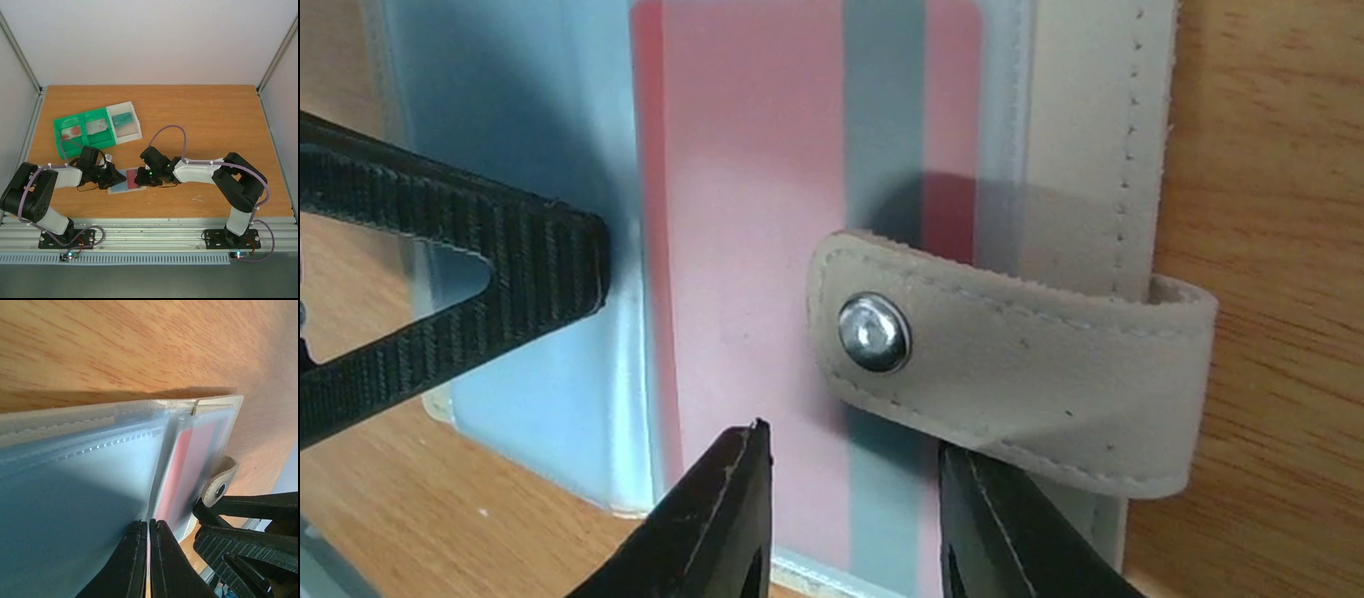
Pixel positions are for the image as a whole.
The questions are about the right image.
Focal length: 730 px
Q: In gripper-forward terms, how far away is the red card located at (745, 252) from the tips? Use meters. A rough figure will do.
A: 0.02
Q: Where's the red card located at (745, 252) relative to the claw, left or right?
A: left
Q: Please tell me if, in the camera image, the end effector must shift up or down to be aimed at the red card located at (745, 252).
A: up
